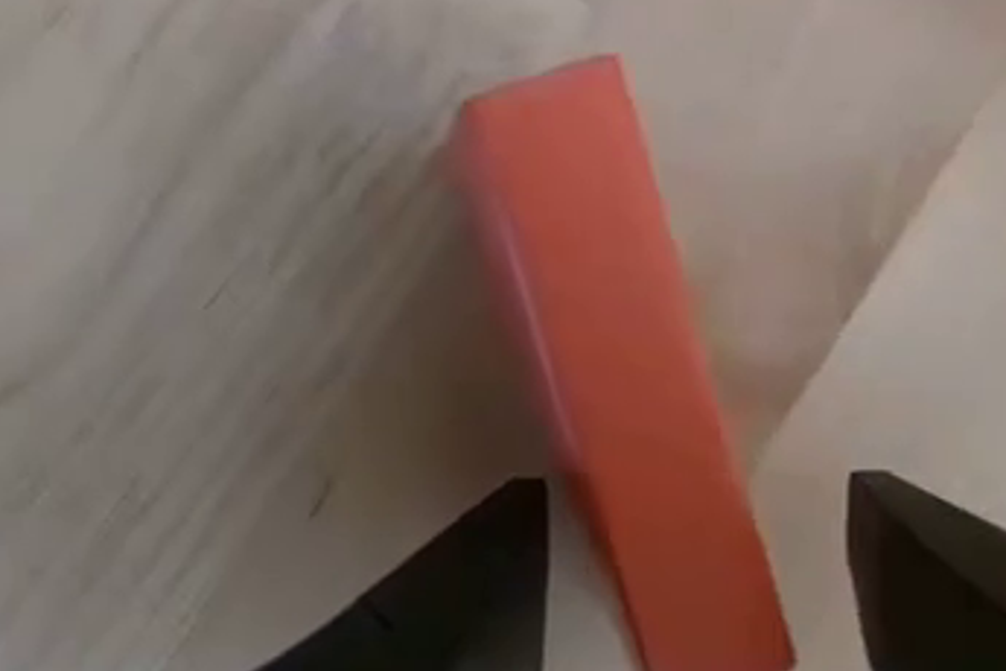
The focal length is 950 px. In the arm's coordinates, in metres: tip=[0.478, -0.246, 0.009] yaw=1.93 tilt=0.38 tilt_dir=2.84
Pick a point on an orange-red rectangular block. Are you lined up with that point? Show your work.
Orange-red rectangular block: at (619, 374)
Going straight down, the gripper lands at: (684, 508)
Gap right in the picture: about -0.014 m
Gap up in the picture: about 0.018 m
Picture right, in the arm's axes = (cos(yaw), sin(yaw)) = (cos(1.93), sin(1.93)) = (-0.352, 0.936)
Picture up, in the arm's axes = (-sin(yaw), cos(yaw)) = (-0.936, -0.352)
Move = gap right * picture right + gap up * picture up = -0.014 * (-0.352, 0.936) + 0.018 * (-0.936, -0.352) = (-0.012, -0.019) m
Target = tip + move = (0.478, -0.246) + (-0.012, -0.019) = (0.466, -0.265) m
Length of the move = sqrt((-0.012)^2 + (-0.019)^2) = 0.022 m
Lined up (within 0.02 m)? 0.022 >= 0.02, so no
